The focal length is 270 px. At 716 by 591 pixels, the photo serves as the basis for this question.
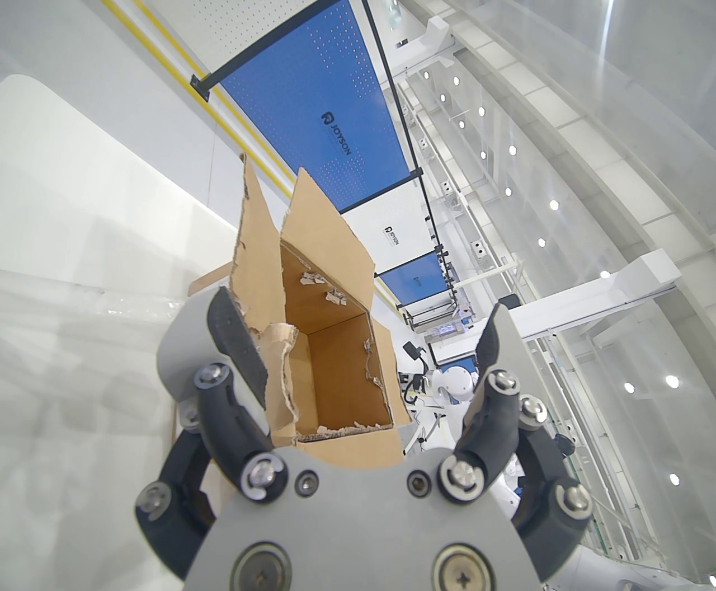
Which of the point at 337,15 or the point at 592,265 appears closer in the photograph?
the point at 337,15

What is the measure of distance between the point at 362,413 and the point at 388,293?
4.27m

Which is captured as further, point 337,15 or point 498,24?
point 498,24

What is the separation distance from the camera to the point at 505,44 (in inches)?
294.66

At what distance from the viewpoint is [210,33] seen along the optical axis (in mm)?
1461

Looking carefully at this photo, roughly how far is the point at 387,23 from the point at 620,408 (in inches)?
559.59

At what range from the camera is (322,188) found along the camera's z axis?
255.3cm

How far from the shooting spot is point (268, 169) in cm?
217.2

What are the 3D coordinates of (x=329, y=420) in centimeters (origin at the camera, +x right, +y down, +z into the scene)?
(-7.1, 25.2, 53.7)

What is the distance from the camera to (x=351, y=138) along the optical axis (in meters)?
2.17

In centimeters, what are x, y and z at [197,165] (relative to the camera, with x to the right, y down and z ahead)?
(-92.8, -72.0, 143.0)

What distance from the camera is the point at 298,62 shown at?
1671mm

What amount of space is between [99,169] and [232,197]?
1502 mm

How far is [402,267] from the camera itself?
4.01 metres

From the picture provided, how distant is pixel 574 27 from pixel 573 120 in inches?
84.62

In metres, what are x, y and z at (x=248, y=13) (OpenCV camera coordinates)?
(-0.671, -1.621, 1.409)

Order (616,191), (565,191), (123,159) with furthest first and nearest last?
(565,191), (616,191), (123,159)

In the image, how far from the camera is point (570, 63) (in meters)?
6.25

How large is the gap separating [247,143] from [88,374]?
2236mm

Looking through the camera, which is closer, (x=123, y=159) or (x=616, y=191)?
(x=123, y=159)

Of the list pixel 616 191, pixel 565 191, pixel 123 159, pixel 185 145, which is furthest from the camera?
pixel 565 191

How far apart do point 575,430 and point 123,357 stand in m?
9.76

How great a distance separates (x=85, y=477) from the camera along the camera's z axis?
0.687 feet
